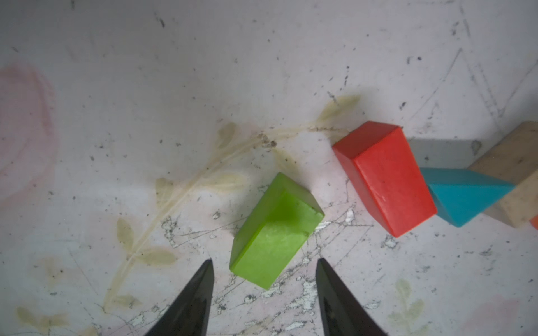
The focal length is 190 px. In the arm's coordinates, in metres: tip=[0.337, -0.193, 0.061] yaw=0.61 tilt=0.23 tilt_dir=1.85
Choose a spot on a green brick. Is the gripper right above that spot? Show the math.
Green brick: at (284, 218)
Where the gripper would land: (263, 247)
Error right in the picture ≈ 0.012 m
Error up in the picture ≈ 0.017 m
Picture right, in the arm's axes = (cos(yaw), sin(yaw)) = (cos(0.61), sin(0.61)) = (0.820, 0.573)
Picture up, in the arm's axes = (-sin(yaw), cos(yaw)) = (-0.573, 0.820)
Move = error right × picture right + error up × picture up = 0.012 × (0.820, 0.573) + 0.017 × (-0.573, 0.820) = (0.000, 0.021) m
New position = tip + move = (0.337, -0.193) + (0.000, 0.021) = (0.337, -0.172) m
Distance to move = √(0.000² + 0.021²) = 0.021 m
Lined up (within 0.02 m)? 0.021 ≥ 0.02, so no
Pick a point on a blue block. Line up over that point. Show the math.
Blue block: at (464, 190)
Where the gripper would land: (263, 247)
Error right in the picture ≈ 0.117 m
Error up in the picture ≈ 0.032 m
Picture right, in the arm's axes = (cos(yaw), sin(yaw)) = (cos(0.61), sin(0.61)) = (0.820, 0.573)
Picture up, in the arm's axes = (-sin(yaw), cos(yaw)) = (-0.573, 0.820)
Move = error right × picture right + error up × picture up = 0.117 × (0.820, 0.573) + 0.032 × (-0.573, 0.820) = (0.078, 0.093) m
New position = tip + move = (0.337, -0.193) + (0.078, 0.093) = (0.415, -0.100) m
Distance to move = √(0.078² + 0.093²) = 0.121 m
Lined up already (within 0.02 m)? 0.121 ≥ 0.02, so no
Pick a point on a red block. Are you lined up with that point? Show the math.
Red block: at (374, 155)
Where the gripper would land: (263, 247)
Error right in the picture ≈ 0.060 m
Error up in the picture ≈ 0.052 m
Picture right, in the arm's axes = (cos(yaw), sin(yaw)) = (cos(0.61), sin(0.61)) = (0.820, 0.573)
Picture up, in the arm's axes = (-sin(yaw), cos(yaw)) = (-0.573, 0.820)
Move = error right × picture right + error up × picture up = 0.060 × (0.820, 0.573) + 0.052 × (-0.573, 0.820) = (0.019, 0.077) m
New position = tip + move = (0.337, -0.193) + (0.019, 0.077) = (0.356, -0.116) m
Distance to move = √(0.019² + 0.077²) = 0.079 m
Lined up (within 0.02 m)? 0.079 ≥ 0.02, so no
